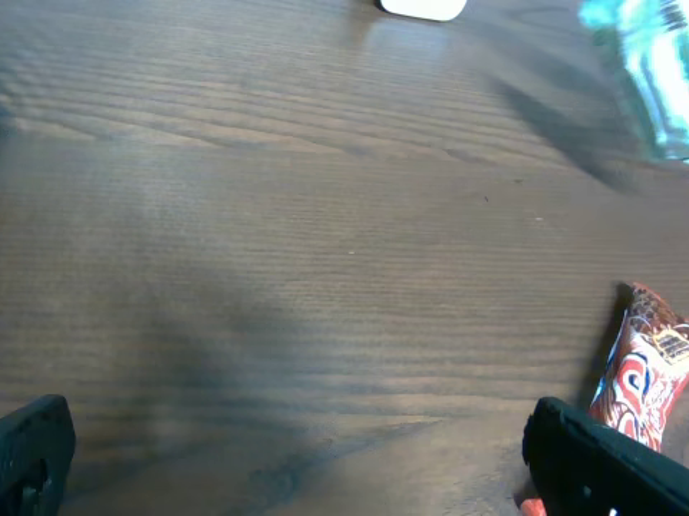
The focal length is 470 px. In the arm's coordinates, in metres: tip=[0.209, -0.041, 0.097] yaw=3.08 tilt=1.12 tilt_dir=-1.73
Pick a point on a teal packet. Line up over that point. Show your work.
Teal packet: at (673, 43)
Going straight down, the gripper lands at: (236, 512)
Error right in the picture ≈ 0.215 m
Error up in the picture ≈ 0.225 m
Picture right, in the arm's axes = (cos(yaw), sin(yaw)) = (cos(3.08), sin(3.08)) = (-0.998, 0.062)
Picture up, in the arm's axes = (-sin(yaw), cos(yaw)) = (-0.062, -0.998)
Move = error right · picture right + error up · picture up = 0.215 · (-0.998, 0.062) + 0.225 · (-0.062, -0.998) = (-0.229, -0.211) m
Goal = tip + move = (0.209, -0.041) + (-0.229, -0.211) = (-0.020, -0.252) m
Distance to move = √((-0.229)² + (-0.211)²) = 0.311 m
Lined up already (within 0.02 m)? 0.311 ≥ 0.02, so no
